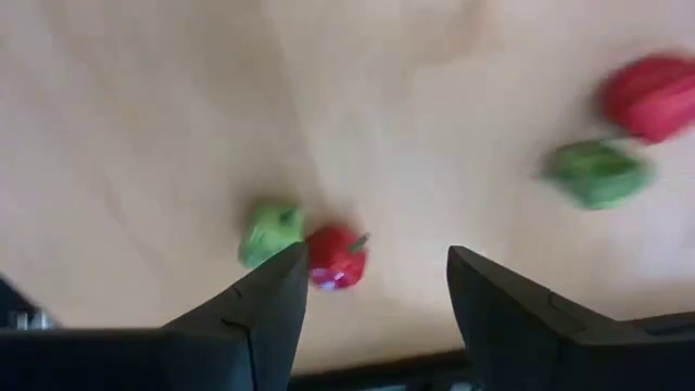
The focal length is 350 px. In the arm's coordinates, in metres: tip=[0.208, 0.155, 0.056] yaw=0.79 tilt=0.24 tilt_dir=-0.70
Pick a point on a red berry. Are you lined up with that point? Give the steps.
Red berry: pixel (338, 255)
Spot straight below the gripper: (369, 159)
Offset right in the picture ≈ -0.015 m
Offset up in the picture ≈ -0.040 m
Picture right, in the arm's axes = (cos(yaw), sin(yaw)) = (cos(0.79), sin(0.79)) = (0.704, 0.710)
Picture up, in the arm's axes = (-sin(yaw), cos(yaw)) = (-0.710, 0.704)
Move = offset right × picture right + offset up × picture up = -0.015 × (0.704, 0.710) + (-0.040) × (-0.710, 0.704) = (0.018, -0.039) m
Goal = tip + move = (0.208, 0.155) + (0.018, -0.039) = (0.226, 0.116) m
Distance to move = √(0.018² + (-0.039)²) = 0.043 m
Lined up (within 0.02 m)? 0.043 ≥ 0.02, so no
